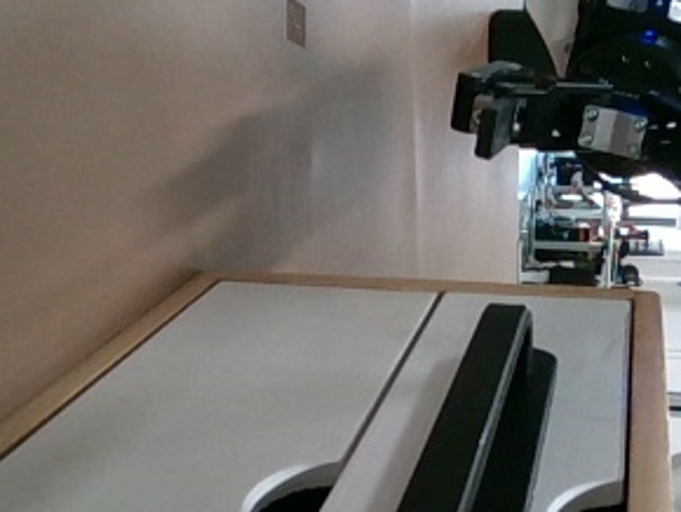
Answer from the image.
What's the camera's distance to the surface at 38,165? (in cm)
Roughly 32.1 centimetres.
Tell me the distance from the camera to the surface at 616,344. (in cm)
Roughly 32.5 centimetres from the viewpoint.
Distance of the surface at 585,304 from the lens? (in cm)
About 36.0 centimetres from the camera.
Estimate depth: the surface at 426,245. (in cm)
90.3 centimetres.
